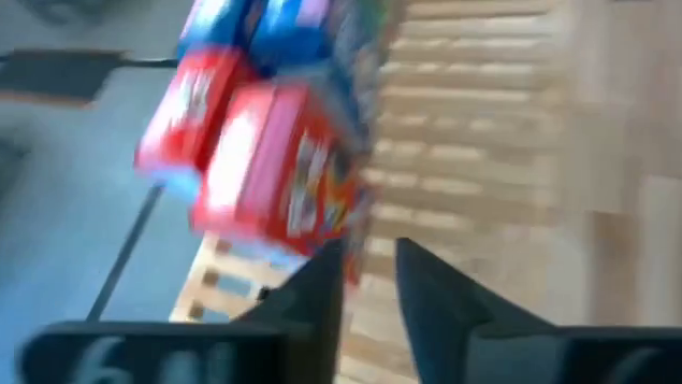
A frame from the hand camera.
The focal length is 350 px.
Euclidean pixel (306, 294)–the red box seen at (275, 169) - 8.5 cm.
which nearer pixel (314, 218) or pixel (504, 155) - Pixel (314, 218).
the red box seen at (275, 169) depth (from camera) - 14.5 cm.
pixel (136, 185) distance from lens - 181.8 cm.
